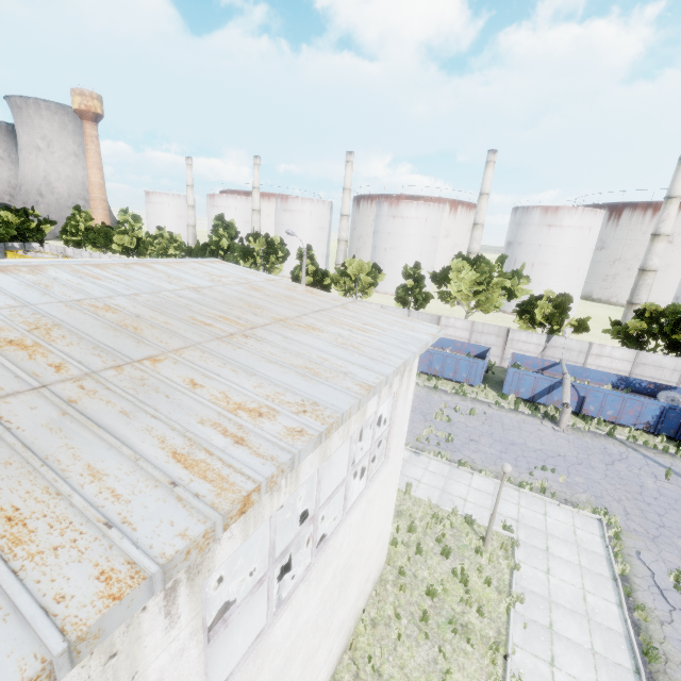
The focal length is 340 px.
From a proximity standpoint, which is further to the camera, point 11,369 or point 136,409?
point 11,369

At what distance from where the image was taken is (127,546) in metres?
2.25

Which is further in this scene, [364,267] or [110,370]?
[364,267]

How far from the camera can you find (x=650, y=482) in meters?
16.7

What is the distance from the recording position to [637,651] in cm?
928

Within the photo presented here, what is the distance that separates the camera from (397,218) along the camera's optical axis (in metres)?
62.3

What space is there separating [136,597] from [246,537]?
1746mm

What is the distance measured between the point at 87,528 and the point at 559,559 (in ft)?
49.3

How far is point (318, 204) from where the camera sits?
73188 millimetres

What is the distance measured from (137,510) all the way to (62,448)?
1041 millimetres

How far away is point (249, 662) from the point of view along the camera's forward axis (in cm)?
438

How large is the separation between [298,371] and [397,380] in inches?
126

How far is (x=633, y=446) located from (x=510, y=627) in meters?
16.2

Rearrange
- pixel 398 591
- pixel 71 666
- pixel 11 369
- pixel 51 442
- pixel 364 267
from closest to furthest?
pixel 71 666 < pixel 51 442 < pixel 11 369 < pixel 398 591 < pixel 364 267

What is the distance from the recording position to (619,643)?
9578 millimetres

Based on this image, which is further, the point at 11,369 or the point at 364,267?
the point at 364,267

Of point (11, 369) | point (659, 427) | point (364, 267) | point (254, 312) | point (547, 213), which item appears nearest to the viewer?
point (11, 369)

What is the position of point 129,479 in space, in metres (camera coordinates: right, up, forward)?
(-1.71, -1.12, 2.76)

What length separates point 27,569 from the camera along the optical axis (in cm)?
202

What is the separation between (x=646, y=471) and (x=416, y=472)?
486 inches

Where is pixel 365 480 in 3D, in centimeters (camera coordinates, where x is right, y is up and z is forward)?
(55, -309, 752)

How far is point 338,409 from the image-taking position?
4328 millimetres

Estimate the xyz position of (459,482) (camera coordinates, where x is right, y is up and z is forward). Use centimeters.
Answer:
(540, -647, 1551)
